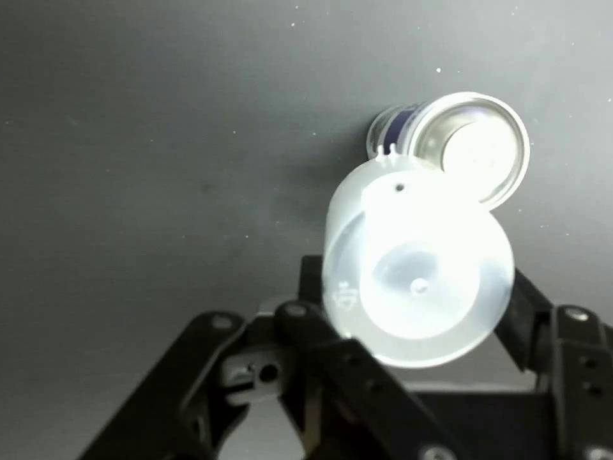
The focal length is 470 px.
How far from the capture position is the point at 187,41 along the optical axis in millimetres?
373

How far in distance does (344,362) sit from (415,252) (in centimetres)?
5.0

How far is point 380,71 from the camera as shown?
0.378 metres

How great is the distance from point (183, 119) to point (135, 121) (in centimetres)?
3.9

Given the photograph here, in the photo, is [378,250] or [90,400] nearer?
[378,250]

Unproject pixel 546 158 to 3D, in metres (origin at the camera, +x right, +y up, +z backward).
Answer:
(0.205, 0.062, -0.395)

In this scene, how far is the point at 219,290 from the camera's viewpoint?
0.423 m

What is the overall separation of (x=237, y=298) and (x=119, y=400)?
0.154 meters

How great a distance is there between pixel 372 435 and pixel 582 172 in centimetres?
40.4

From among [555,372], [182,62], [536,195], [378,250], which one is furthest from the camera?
[536,195]

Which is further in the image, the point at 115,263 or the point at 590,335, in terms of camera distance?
the point at 115,263

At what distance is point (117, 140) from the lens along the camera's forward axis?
392 millimetres

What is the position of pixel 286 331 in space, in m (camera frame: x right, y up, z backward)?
(-0.005, -0.025, -0.114)

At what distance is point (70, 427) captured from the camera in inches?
17.96

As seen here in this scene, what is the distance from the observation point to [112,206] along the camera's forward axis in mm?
405

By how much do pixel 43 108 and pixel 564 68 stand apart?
42.4 centimetres

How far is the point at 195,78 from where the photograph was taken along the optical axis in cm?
38.0

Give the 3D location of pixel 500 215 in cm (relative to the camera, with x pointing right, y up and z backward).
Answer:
(17.0, 1.3, -40.5)

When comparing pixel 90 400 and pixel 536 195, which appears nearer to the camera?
pixel 536 195

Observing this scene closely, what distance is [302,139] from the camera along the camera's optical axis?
39.1cm

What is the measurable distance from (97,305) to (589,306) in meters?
0.449

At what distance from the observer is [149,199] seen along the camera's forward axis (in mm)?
403

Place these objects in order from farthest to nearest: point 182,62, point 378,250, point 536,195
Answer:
point 536,195
point 182,62
point 378,250
